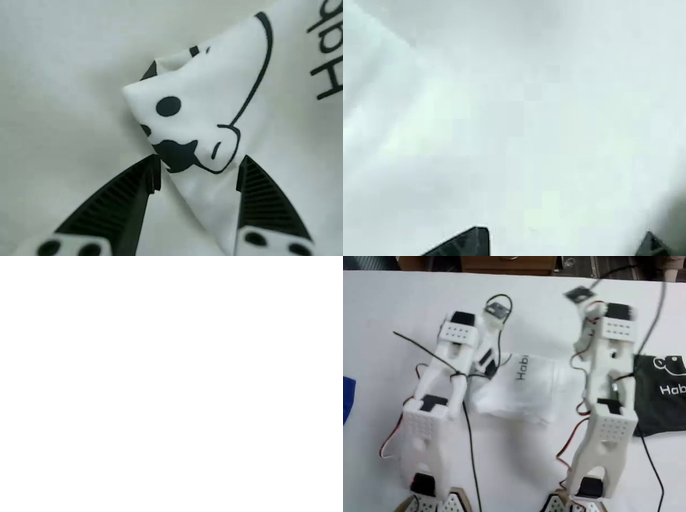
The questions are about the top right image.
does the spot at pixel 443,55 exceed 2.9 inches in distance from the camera yes
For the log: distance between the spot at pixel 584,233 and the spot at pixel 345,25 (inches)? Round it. about 4 inches
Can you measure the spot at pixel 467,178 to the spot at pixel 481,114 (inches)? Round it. about 1 inch
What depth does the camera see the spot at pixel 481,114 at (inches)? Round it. about 7 inches
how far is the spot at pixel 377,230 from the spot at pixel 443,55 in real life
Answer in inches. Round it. about 3 inches
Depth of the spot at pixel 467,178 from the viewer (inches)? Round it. about 7 inches
